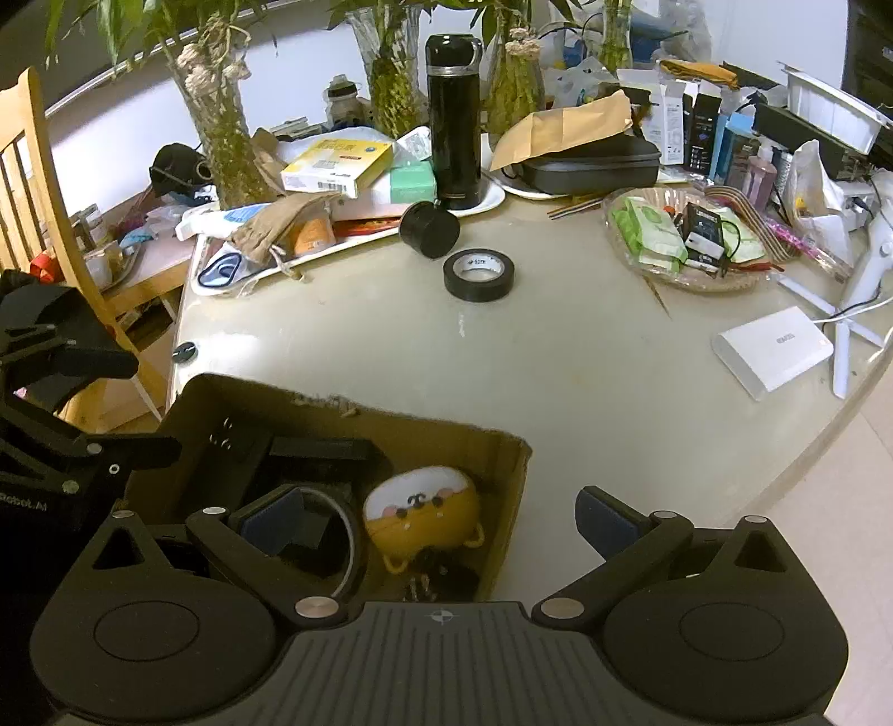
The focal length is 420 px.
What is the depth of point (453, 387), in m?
0.343
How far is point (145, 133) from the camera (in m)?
0.725
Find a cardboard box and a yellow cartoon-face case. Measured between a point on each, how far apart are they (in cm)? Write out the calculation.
Cardboard box: pixel (435, 424), depth ≈ 23.0 cm
Yellow cartoon-face case: pixel (425, 516), depth ≈ 22.3 cm
Offset in the image plane ≈ 5.1 cm
Depth offset = 23.0 - 22.3 = 0.7 cm
Total distance = √(offset in the image plane² + depth offset²) = √(5.1² + 0.7²) = 5.1 cm
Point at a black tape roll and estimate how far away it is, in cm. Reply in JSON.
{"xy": [478, 274], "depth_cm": 43.2}
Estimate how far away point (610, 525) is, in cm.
10.1
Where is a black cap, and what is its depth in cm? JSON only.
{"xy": [430, 228], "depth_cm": 42.1}
